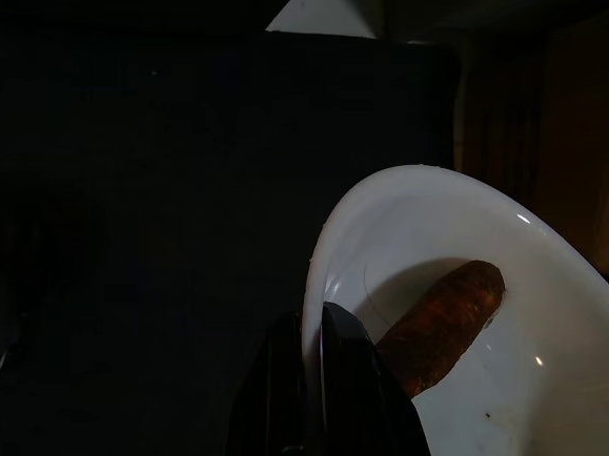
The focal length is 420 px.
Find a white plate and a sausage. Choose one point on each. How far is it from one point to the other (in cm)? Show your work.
White plate: pixel (482, 346), depth: about 16.9 cm
Sausage: pixel (442, 322), depth: about 14.0 cm
Offset in the image plane: about 3.2 cm
Depth offset = 16.9 - 14.0 = 2.9 cm
Distance = sqrt(offset in the image plane^2 + depth offset^2) = sqrt(3.2^2 + 2.9^2) = 4.3 cm
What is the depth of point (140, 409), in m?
0.594
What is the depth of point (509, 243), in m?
0.161
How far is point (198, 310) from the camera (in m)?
0.617
